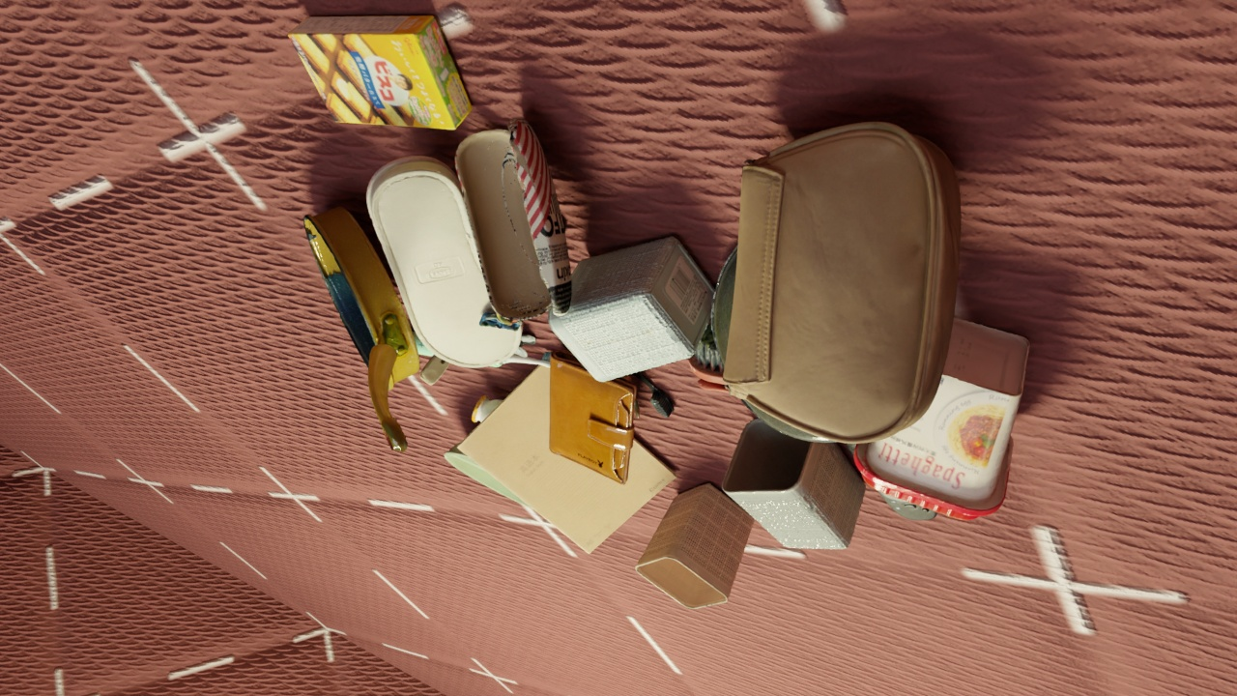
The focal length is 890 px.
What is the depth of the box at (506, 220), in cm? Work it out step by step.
Edge pixels: (492, 129), (539, 315)
Physical size ≈ 15.9 cm
Size in the image = √((539 - 492)² + (315 - 129)²) = 192 px
Distance = focal length × physical size / size in the image = 890 × 15.9 / 192 = 73.7 cm
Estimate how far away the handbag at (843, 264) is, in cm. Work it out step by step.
Edge pixels: (849, 124), (849, 444)
Physical size ≈ 21.5 cm
Size in the image = 444 - 124 = 320 px
Distance = focal length × physical size / size in the image = 890 × 21.5 / 320 = 59.8 cm
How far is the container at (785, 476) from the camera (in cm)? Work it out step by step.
Edge pixels: (727, 470), (859, 513)
Physical size ≈ 13.7 cm
Size in the image = √((859 - 727)² + (513 - 470)²) = 139 px
Distance = focal length × physical size / size in the image = 890 × 13.7 / 139 = 87.7 cm
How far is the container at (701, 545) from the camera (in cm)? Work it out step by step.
Edge pixels: (729, 497), (672, 598)
Physical size ≈ 13.4 cm
Size in the image = √((729 - 672)² + (598 - 497)²) = 116 px
Distance = focal length × physical size / size in the image = 890 × 13.4 / 116 = 102.8 cm
